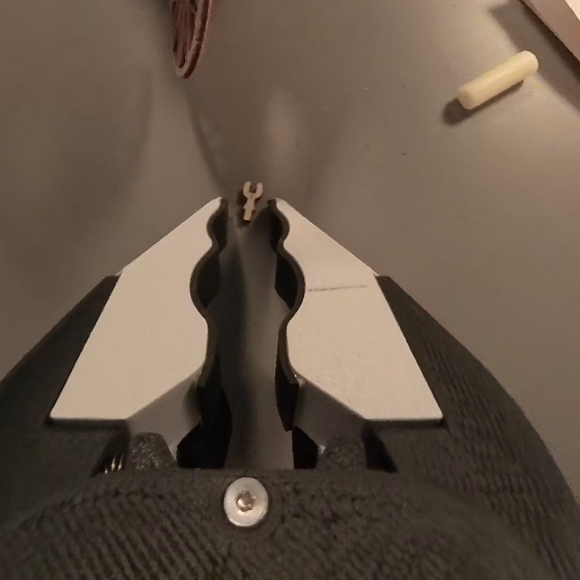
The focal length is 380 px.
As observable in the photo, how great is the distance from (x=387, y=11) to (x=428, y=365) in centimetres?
15.5

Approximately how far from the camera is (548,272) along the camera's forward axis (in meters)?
0.15

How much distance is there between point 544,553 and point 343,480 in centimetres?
2.6

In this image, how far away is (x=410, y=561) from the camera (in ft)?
0.17

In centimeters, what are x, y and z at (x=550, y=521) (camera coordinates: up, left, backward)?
(-3.0, -3.4, -6.1)

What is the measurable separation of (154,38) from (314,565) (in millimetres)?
196

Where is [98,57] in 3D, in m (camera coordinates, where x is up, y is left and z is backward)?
(0.111, 0.092, -0.158)

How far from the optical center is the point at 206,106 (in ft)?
0.51

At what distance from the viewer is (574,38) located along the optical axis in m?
0.15

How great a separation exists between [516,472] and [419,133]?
0.414ft

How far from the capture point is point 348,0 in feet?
0.51

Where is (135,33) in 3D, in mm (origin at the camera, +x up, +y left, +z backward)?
(122, 73, -158)

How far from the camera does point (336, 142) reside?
0.15 m

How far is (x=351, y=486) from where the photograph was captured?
0.06 metres

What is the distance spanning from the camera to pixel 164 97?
0.16m

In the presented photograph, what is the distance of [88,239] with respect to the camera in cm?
15.5
